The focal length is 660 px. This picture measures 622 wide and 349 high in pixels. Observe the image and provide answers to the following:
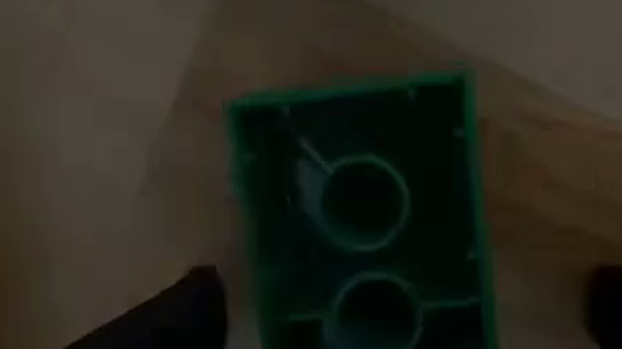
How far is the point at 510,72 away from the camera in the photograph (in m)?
0.101

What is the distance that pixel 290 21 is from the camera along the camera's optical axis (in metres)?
0.105

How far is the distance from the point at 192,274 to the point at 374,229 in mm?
28

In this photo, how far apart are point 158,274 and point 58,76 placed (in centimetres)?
3.7

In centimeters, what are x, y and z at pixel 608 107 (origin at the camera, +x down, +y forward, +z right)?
(-1.0, 9.9, 4.6)

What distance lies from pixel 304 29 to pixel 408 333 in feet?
0.161

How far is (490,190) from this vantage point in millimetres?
104

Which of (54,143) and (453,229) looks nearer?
(453,229)

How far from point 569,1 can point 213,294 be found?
0.068m

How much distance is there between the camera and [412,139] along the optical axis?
89mm

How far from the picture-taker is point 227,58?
0.107 meters

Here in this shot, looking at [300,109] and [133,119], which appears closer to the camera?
[300,109]

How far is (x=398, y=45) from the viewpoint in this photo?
103mm

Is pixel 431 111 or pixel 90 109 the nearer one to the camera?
pixel 431 111

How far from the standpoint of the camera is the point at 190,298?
0.088m

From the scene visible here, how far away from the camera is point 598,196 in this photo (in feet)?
0.334

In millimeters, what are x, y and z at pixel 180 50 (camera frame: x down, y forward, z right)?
(-20, 108, -21)

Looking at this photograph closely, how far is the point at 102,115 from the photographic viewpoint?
0.113m

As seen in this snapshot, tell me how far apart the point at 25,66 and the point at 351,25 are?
0.180ft

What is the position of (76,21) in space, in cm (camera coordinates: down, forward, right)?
(-2.5, 11.0, -3.8)

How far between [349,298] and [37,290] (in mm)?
61
